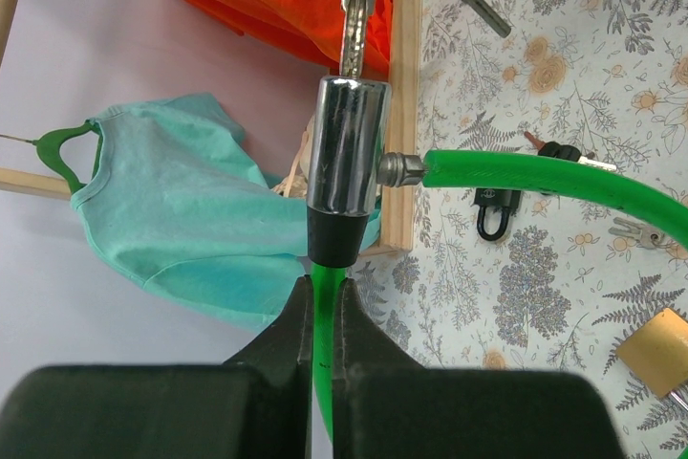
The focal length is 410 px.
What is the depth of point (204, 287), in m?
0.439
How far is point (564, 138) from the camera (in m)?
0.433
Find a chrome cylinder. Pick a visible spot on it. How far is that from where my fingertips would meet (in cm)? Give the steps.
Where the fingertips would meet: pixel (327, 285), depth ≈ 14.9 cm
Chrome cylinder: pixel (353, 99), depth ≈ 11.4 cm
Ahead = object depth − fingertip depth = 11.4 − 14.9 = -3.5 cm
Right of the fingertips ≈ 0.8 cm
Down from the fingertips ≈ -5.6 cm
Straight-line distance = √(ahead² + right² + down²) = √((-3.5)² + 0.8² + (-5.6)²) = 6.7 cm
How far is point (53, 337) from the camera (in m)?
0.573
